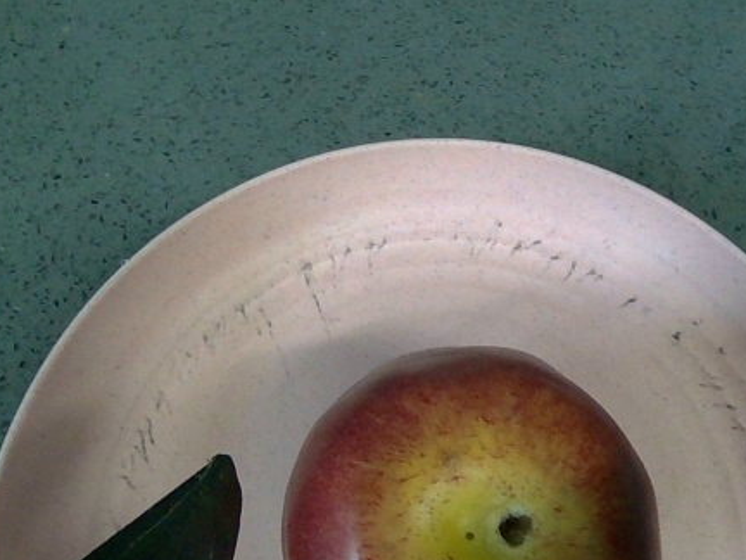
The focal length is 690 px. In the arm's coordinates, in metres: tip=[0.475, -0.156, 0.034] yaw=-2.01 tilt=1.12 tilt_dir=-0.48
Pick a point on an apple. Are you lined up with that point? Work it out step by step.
Apple: pixel (472, 547)
Spot straight below the gripper: (492, 520)
Error right in the picture ≈ -0.003 m
Error up in the picture ≈ -0.004 m
Picture right, in the arm's axes = (cos(yaw), sin(yaw)) = (cos(-2.01), sin(-2.01)) = (-0.425, -0.905)
Picture up, in the arm's axes = (-sin(yaw), cos(yaw)) = (0.905, -0.425)
Move = error right × picture right + error up × picture up = -0.003 × (-0.425, -0.905) + (-0.004) × (0.905, -0.425) = (-0.002, 0.004) m
New position = tip + move = (0.475, -0.156) + (-0.002, 0.004) = (0.473, -0.152) m
Length of the move = √((-0.002)² + 0.004²) = 0.004 m
Lined up (within 0.02 m)? 0.004 < 0.02, so yes
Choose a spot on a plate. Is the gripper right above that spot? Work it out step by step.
Plate: pixel (353, 260)
Spot straight below the gripper: (492, 520)
Error right in the picture ≈ -0.032 m
Error up in the picture ≈ 0.102 m
Picture right, in the arm's axes = (cos(yaw), sin(yaw)) = (cos(-2.01), sin(-2.01)) = (-0.425, -0.905)
Picture up, in the arm's axes = (-sin(yaw), cos(yaw)) = (0.905, -0.425)
Move = error right × picture right + error up × picture up = -0.032 × (-0.425, -0.905) + 0.102 × (0.905, -0.425) = (0.106, -0.014) m
New position = tip + move = (0.475, -0.156) + (0.106, -0.014) = (0.581, -0.170) m
Length of the move = √(0.106² + (-0.014)²) = 0.107 m
Lined up (within 0.02 m)? 0.107 ≥ 0.02, so no
